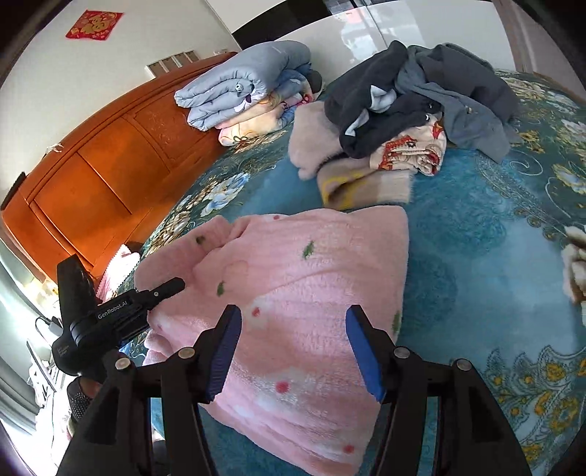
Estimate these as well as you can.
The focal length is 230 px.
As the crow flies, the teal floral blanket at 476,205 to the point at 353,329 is 25.4 centimetres.
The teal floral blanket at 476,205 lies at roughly 21.2 centimetres from the camera.
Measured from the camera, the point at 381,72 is 28.1 centimetres away.
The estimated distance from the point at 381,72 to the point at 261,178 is 40.8 centimetres.
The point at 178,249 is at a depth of 27.4 centimetres.
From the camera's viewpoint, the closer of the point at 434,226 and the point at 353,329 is the point at 353,329.
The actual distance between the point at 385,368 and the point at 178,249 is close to 28.1 centimetres.
